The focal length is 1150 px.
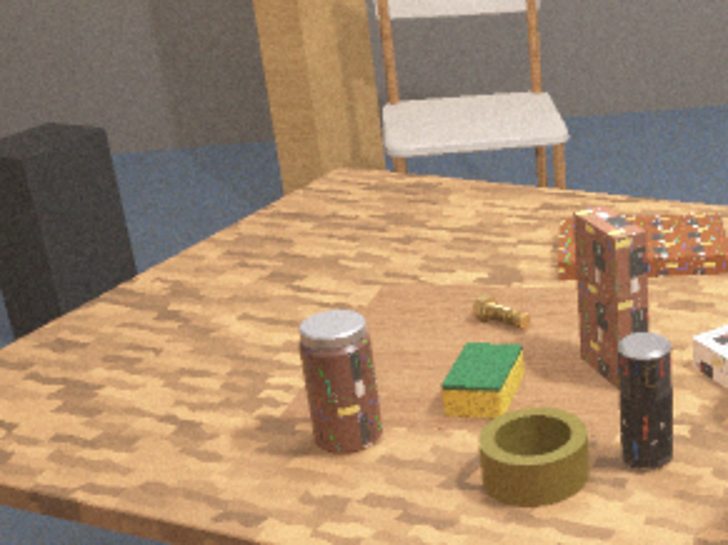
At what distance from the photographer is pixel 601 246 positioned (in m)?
1.239

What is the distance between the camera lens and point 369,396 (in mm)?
1223

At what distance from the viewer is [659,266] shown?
5.066 ft

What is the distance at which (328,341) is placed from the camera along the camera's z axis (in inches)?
46.73

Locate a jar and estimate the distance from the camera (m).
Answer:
(341,381), 1.201 m

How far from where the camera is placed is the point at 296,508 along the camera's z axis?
45.76 inches

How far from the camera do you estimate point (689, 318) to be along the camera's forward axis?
1.421m

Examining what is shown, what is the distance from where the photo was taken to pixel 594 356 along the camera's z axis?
1323 mm

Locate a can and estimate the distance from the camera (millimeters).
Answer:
[646,401], 1089 millimeters

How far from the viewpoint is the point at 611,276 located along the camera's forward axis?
123.2 centimetres
